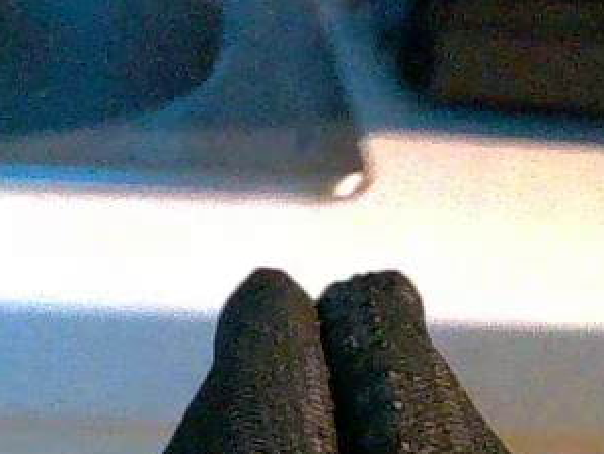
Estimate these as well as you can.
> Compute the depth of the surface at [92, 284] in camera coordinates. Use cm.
Approximately 19.4 cm.
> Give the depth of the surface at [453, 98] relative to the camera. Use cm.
I'd say 31.5 cm.
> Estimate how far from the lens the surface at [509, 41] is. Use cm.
Approximately 30.5 cm.
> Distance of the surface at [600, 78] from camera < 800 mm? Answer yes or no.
yes
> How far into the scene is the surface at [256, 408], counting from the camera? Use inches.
It's roughly 2.7 in from the lens.
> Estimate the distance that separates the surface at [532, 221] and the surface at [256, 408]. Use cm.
About 18.2 cm apart.
